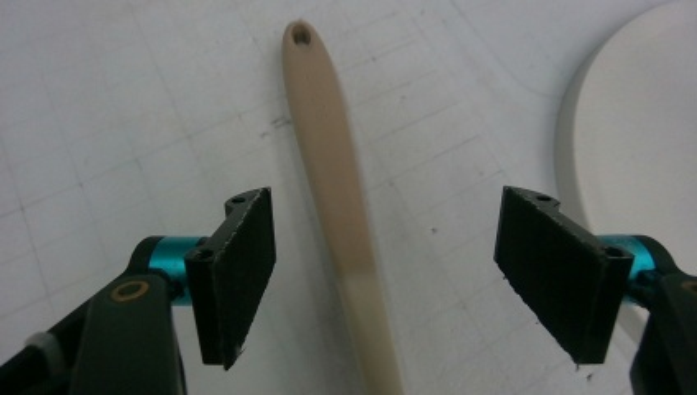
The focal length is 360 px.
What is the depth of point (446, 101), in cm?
16.8
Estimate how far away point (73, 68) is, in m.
0.16
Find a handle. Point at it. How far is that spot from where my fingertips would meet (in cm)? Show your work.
Where the fingertips would meet: at (376, 217), depth ≈ 11.2 cm
Handle: at (332, 155), depth ≈ 14.9 cm
Ahead = object depth - fingertip depth = 14.9 - 11.2 = 3.7 cm
Right of the fingertips ≈ -1.5 cm
Down from the fingertips ≈ -2.4 cm
Total distance = √(ahead² + right² + down²) = √(3.7² + (-1.5)² + (-2.4)²) = 4.7 cm
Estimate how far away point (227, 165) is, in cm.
15.0
